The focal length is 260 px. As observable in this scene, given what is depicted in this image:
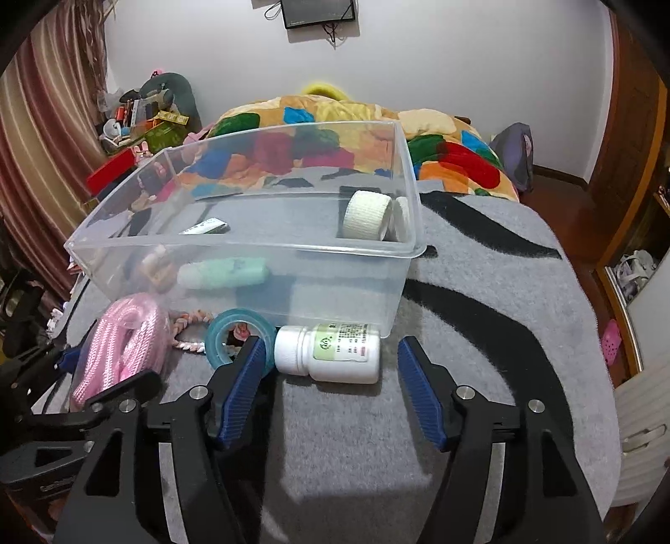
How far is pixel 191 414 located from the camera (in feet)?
0.200

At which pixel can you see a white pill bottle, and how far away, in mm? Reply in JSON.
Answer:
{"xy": [331, 354], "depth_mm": 110}

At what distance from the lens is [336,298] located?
118 mm

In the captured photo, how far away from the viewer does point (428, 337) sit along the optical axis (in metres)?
0.137

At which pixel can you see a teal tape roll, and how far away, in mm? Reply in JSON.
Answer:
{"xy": [237, 331], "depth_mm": 131}

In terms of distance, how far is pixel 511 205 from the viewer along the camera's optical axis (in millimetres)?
216

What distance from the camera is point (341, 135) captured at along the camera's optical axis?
0.198 metres

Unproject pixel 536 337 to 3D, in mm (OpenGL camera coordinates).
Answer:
(128, -37, -119)

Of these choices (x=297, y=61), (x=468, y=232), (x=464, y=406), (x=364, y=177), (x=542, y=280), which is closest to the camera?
(x=464, y=406)

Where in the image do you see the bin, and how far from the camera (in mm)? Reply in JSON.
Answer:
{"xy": [293, 285], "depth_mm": 114}

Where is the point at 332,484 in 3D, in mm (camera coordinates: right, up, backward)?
(2, -96, -91)

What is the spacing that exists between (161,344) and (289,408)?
90mm

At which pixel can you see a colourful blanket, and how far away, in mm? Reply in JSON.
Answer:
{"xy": [356, 111], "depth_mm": 674}

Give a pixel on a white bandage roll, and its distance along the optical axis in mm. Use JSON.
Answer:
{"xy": [367, 216], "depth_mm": 162}

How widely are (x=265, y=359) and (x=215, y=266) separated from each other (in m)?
0.048

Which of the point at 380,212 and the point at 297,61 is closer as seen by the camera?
the point at 380,212

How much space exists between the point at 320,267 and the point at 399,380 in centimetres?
7.3

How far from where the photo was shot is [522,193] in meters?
1.247

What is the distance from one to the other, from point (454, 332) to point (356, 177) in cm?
16.3

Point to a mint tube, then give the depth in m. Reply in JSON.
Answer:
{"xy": [222, 272], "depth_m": 0.115}

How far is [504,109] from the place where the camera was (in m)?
1.126

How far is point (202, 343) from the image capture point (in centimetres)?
14.8

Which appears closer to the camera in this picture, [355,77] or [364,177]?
[364,177]
